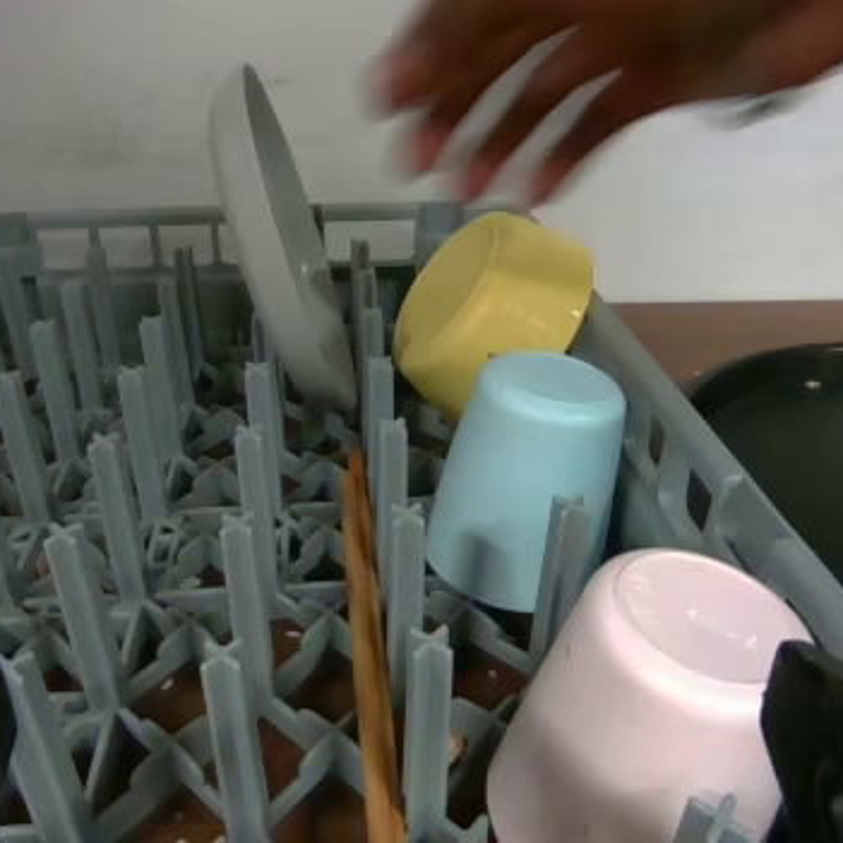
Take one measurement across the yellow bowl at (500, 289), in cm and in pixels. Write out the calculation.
Physical size ≈ 11.1 cm
Opposite edges: (397, 364), (580, 245)
Size in the image = √((580 − 397)² + (364 − 245)²) = 218 px
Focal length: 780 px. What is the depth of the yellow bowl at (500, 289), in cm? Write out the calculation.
Depth = focal length × physical size ÷ size in the image = 780 × 11.1 ÷ 218 = 39.7 cm
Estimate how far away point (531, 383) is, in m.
0.289
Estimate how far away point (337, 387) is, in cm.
38.2
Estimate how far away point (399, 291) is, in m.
0.539
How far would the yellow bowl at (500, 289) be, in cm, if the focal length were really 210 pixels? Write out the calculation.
Depth = focal length × physical size ÷ size in the image = 210 × 11.1 ÷ 218 = 10.7 cm
